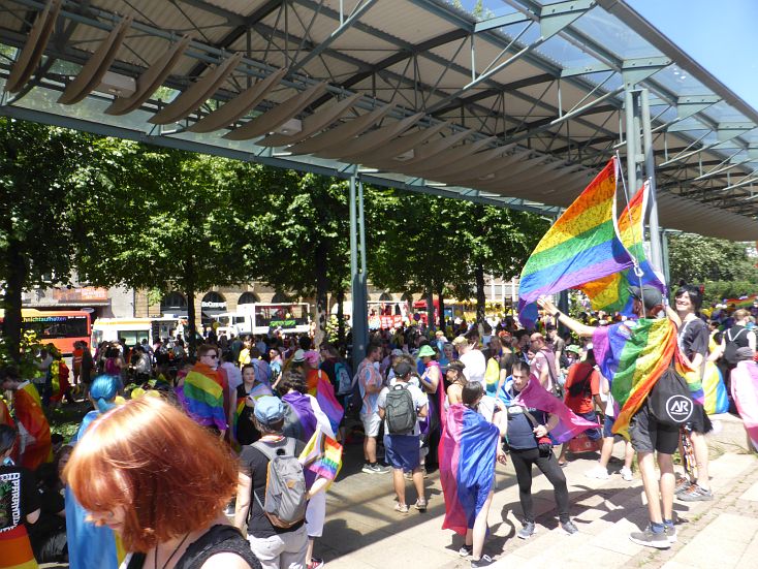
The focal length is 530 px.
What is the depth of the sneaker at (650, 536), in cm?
377.0
